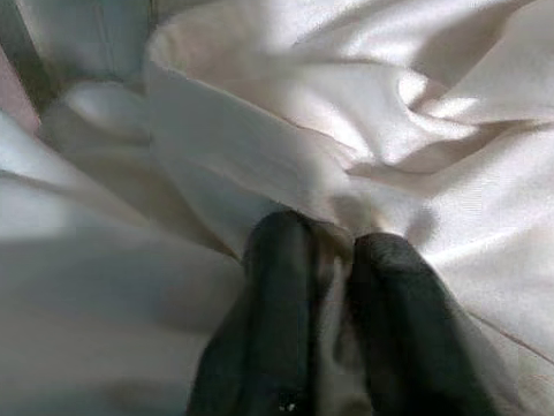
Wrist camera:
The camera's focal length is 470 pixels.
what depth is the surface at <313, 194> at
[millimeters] 89
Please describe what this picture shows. The picture shows two dark gripper fingers positioned at a crumpled, pale piece of fabric lit by bright light and crossed by soft shadows.
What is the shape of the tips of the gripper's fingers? Rounded
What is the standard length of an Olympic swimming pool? An Olympic swimming pool is 50 metres long.
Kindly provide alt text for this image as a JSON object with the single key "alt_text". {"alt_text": "Two dark gripper fingers at a rumpled, pale fabric with folds in light and shadow."}
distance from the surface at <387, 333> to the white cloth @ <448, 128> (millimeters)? 61
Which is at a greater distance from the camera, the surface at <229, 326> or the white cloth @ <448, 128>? white cloth @ <448, 128>
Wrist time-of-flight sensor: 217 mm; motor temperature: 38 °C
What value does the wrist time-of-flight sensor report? 217 mm
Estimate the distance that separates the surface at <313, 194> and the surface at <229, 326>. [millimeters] 33
